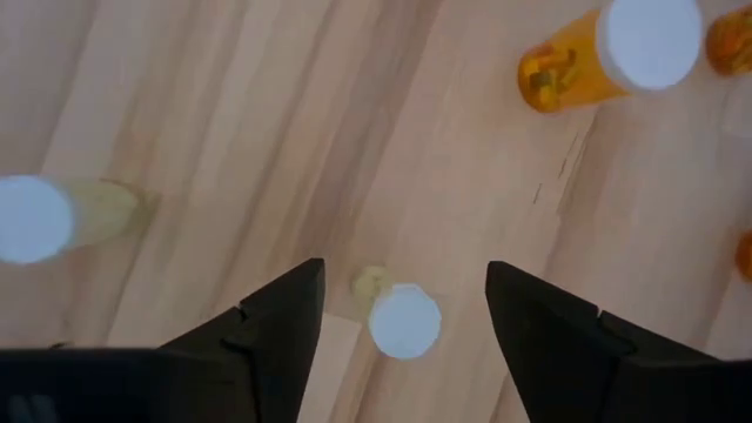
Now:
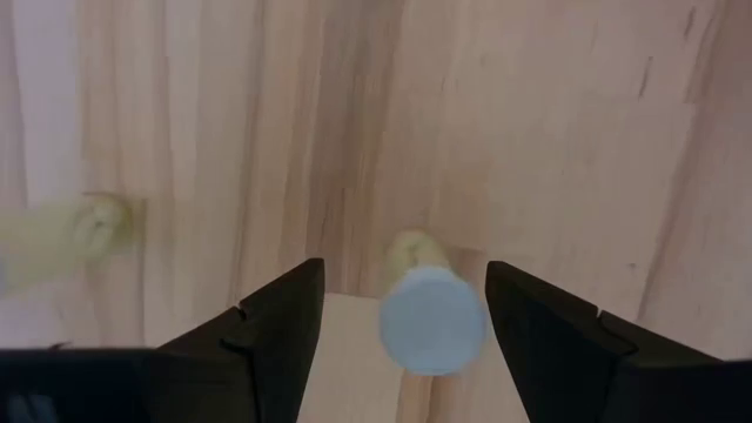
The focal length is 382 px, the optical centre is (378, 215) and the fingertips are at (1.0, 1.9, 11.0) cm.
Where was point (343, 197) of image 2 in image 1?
[330, 231]
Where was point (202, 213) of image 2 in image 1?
[209, 219]
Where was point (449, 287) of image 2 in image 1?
[422, 302]
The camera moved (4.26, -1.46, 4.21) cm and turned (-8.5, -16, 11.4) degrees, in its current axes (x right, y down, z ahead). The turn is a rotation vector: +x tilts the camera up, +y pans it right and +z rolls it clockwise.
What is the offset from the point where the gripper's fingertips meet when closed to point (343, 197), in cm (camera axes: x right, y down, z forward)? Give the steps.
Match in image 1: (330, 231)
Lens distortion: small
With the camera's turn undone = (330, 231) rotated by (8.5, 16, -11.4) degrees = (435, 173)
Shift in x = 435 - 343 = 92 px
Pixels from centre = 435 - 378 = 57 px
Depth = (focal length × move right - pixels from centre × move ahead) / shift = (382 × 4.26 - 57 × 4.21) / 92 = (1627.32 - 239.97) / 92 = 1387.35 / 92 = 15.1 cm
Right of the camera = (x - centre x) × depth / focal length = (343 - 378) × 15.1 / 382 = -1.4 cm
Down from the camera = (y - centre y) × depth / focal length = (197 - 215) × 15.1 / 382 = -0.7 cm
Offset = (right, down, depth) - fingertips = (-1.4, -0.7, 15.1) - (1.0, 1.9, 11.0) = (-2.4, -2.6, 4.1) cm
Between the fingers? no
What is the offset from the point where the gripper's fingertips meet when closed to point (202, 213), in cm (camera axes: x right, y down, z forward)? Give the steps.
Match in image 1: (209, 219)
Lens distortion: small
With the camera's turn undone = (209, 219) rotated by (8.5, 16, -11.4) degrees = (323, 185)
Shift in x = 323 - 202 = 121 px
Pixels from centre = 323 - 378 = -55 px
Depth = (focal length × move right - pixels from centre × move ahead) / shift = (382 × 4.26 - (-55) × 4.21) / 121 = (1627.32 - (-231.55)) / 121 = 1858.87 / 121 = 15.4 cm
Right of the camera = (x - centre x) × depth / focal length = (202 - 378) × 15.4 / 382 = -7.1 cm
Down from the camera = (y - centre y) × depth / focal length = (213 - 215) × 15.4 / 382 = -0.1 cm
Offset = (right, down, depth) - fingertips = (-7.1, -0.1, 15.4) - (1.0, 1.9, 11.0) = (-8.1, -2.0, 4.4) cm
Between the fingers? no
